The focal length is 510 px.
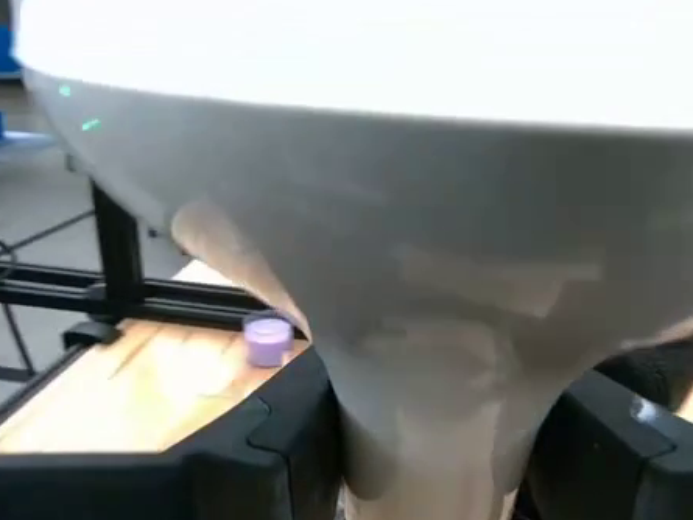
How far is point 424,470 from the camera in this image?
7.7cm

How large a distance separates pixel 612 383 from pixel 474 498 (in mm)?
29

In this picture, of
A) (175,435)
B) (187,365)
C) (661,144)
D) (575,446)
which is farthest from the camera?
(187,365)

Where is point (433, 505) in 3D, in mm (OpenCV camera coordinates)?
(14, 40, 80)

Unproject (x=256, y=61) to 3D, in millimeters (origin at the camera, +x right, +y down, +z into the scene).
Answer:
(-8, -19, 48)

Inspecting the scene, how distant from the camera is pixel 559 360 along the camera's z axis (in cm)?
5.9

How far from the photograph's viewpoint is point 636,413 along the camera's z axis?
2.57 inches

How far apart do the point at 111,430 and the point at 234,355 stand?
5.80 inches

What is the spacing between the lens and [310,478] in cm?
6.8

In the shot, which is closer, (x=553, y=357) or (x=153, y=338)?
(x=553, y=357)

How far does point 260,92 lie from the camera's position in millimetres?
47

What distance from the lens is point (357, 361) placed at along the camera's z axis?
0.07m

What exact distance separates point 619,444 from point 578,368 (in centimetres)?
1.1

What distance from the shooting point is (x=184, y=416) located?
477 mm

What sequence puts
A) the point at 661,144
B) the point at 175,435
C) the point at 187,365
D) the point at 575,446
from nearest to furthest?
the point at 661,144, the point at 575,446, the point at 175,435, the point at 187,365

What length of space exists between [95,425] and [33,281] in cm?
31.2

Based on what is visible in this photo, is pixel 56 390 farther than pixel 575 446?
Yes

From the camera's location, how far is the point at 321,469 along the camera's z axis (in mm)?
74

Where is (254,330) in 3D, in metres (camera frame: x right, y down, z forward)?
(-0.099, 0.077, 0.555)

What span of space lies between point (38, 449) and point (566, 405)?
48.2cm

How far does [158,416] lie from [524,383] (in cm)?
47.5

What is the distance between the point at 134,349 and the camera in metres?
0.58

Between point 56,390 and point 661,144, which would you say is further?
point 56,390
